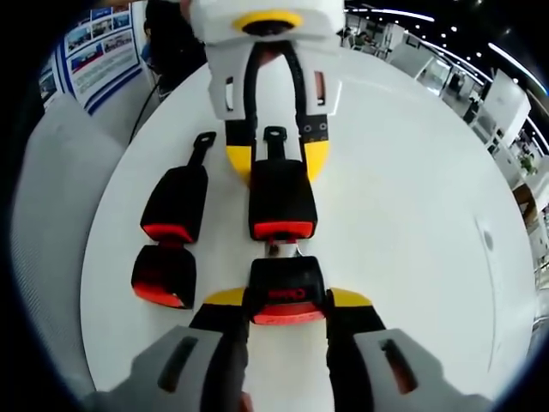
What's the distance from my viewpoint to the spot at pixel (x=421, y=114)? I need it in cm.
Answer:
33.4 centimetres
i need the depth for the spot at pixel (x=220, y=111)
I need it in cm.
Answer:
11.6 centimetres
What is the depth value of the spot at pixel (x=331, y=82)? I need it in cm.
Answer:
10.4 centimetres
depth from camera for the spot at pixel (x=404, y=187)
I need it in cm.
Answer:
18.6 centimetres
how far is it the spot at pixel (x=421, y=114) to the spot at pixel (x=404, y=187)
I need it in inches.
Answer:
14.3 inches
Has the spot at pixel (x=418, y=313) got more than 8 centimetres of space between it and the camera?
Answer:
yes
